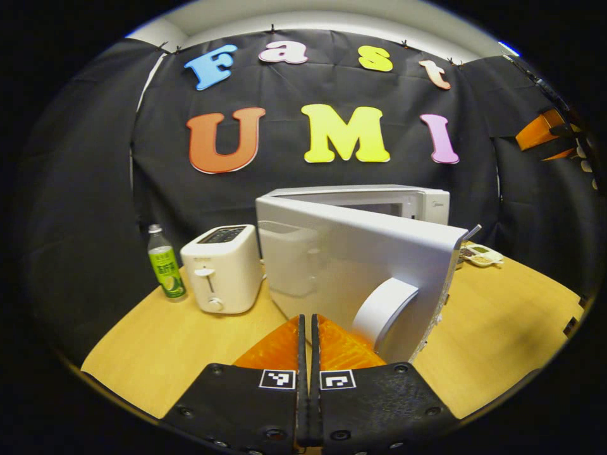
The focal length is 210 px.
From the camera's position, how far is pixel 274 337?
0.350 feet

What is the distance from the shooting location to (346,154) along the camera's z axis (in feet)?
2.284

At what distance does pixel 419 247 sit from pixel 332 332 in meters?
0.081

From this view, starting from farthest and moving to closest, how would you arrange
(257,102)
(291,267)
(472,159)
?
(472,159), (257,102), (291,267)

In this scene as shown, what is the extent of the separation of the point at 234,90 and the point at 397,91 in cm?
70.4

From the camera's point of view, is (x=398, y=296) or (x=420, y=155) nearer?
(x=398, y=296)

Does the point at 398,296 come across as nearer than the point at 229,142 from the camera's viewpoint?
Yes

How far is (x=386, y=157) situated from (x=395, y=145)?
3.25 inches

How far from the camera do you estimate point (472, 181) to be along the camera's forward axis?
71.5 cm

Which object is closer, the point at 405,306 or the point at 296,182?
the point at 405,306

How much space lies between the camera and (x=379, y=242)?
0.414ft

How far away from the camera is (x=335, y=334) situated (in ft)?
0.359

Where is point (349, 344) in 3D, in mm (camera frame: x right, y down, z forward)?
(25, 76, 96)

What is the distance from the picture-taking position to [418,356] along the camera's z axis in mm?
201

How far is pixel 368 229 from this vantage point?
13.3 cm

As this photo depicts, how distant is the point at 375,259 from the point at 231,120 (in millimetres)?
751

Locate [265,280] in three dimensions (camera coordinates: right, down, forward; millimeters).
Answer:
(-98, 152, 486)

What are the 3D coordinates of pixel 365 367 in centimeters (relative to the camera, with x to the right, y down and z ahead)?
(2.9, 7.7, 7.2)

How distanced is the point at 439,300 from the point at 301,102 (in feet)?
2.674

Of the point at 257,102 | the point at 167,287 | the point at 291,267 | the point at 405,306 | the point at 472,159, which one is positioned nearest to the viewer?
the point at 405,306

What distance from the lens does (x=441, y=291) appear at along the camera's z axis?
0.091 metres

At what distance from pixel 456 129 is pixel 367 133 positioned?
1.647ft

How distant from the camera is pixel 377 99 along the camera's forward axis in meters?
0.657
